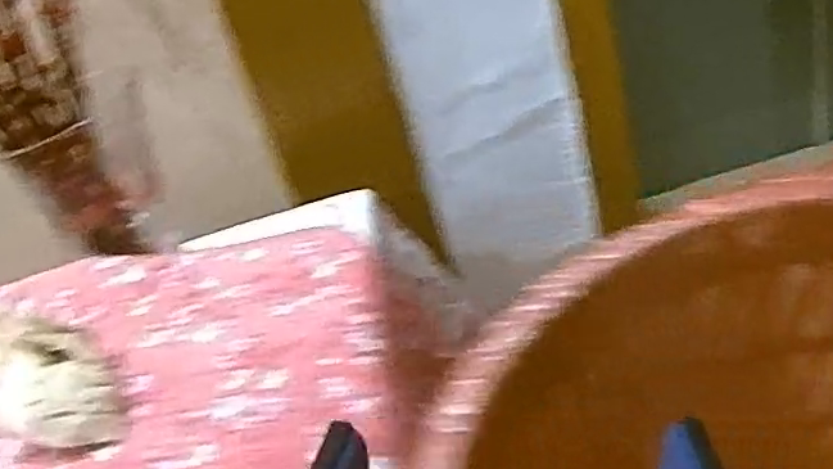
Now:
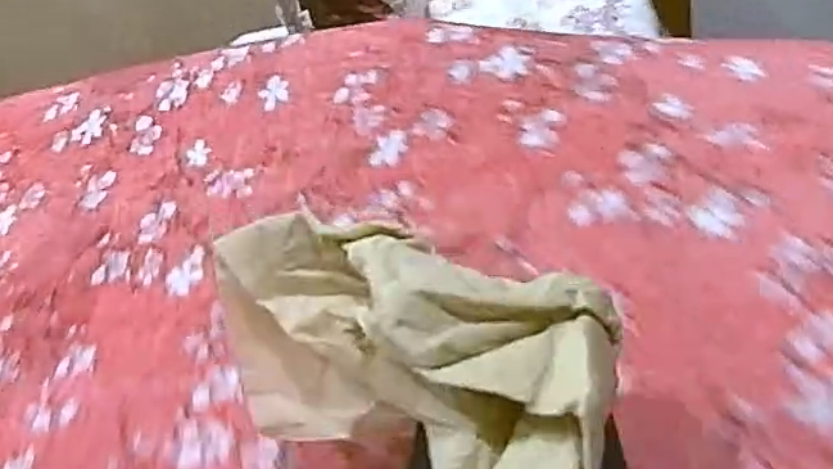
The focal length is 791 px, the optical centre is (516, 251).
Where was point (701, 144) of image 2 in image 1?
[219, 299]
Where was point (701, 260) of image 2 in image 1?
[199, 354]
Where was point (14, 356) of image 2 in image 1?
out of view
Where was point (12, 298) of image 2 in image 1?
out of view
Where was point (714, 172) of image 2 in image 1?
[219, 312]
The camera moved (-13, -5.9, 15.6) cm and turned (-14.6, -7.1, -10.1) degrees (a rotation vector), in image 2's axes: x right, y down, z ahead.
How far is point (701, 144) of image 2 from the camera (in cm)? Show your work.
Match in image 1: (219, 299)
Lens distortion: too large to triangulate
Depth ≈ 18.7 cm
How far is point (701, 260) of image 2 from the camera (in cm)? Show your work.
Match in image 1: (199, 354)
Lens distortion: too large to triangulate
Depth ≈ 16.4 cm
